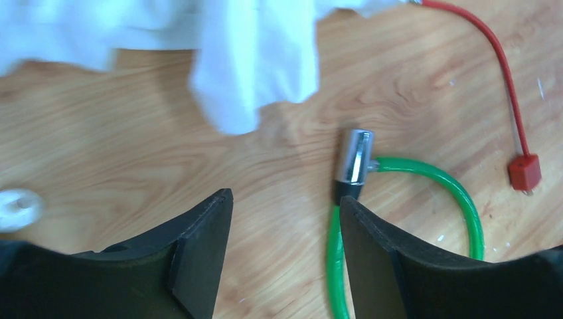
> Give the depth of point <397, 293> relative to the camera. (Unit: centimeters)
Somewhere near 7.0 centimeters.
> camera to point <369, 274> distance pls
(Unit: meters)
It's 0.093 meters away.
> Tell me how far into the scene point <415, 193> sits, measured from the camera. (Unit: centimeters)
Somewhere near 26.1 centimeters.
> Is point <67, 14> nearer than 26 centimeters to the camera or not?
Yes
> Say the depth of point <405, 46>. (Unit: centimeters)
Point <405, 46> sits about 23.6 centimeters away.
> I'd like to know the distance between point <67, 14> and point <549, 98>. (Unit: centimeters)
Best guess: 46.5 centimeters.
